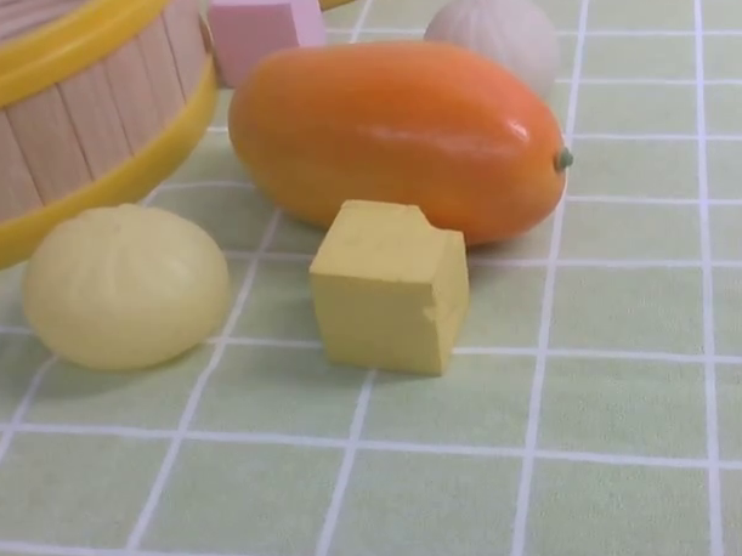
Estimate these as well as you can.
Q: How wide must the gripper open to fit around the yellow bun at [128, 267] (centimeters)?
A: About 6 cm.
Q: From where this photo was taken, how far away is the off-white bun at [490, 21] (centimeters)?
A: Looks like 38 cm.
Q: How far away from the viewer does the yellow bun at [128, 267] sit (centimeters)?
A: It's about 31 cm away.
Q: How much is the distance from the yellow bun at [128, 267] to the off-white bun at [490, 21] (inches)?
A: Estimated: 6 in.
